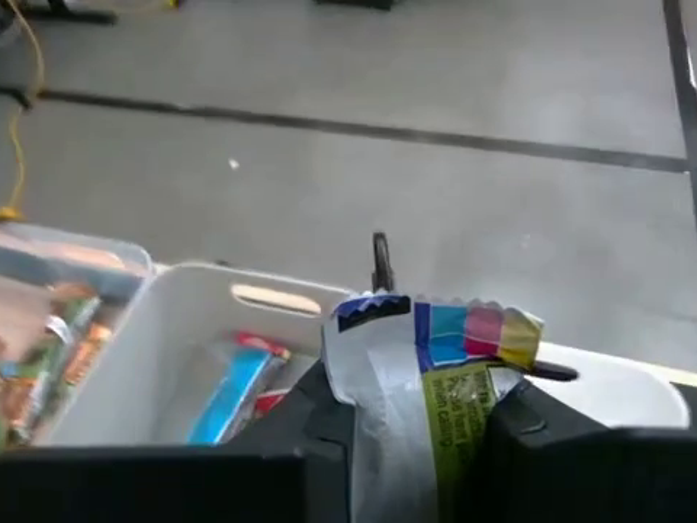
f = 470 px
Query: The point at 12,207 and the granola bar located at 439,381: which of them is farther from the lens?
Result: point at 12,207
Query: Judging from the image, how far is the granola bar located at 439,381 from the point at 12,207? (in m) Round it. Leave out the unit.
Result: 2.2
Query: Need to know the nearer one: the point at 230,147 or the point at 302,223.
Result: point at 302,223
Query: which is deeper the point at 664,53 or the point at 151,238
Result: point at 664,53
Query: Let me know the depth of the point at 628,339. (in m) Round it. Leave out the unit.
Result: 1.2
Query: Need depth of the point at 578,214 from the camera. (in m) Round it. Leave out the unit.
Result: 1.5
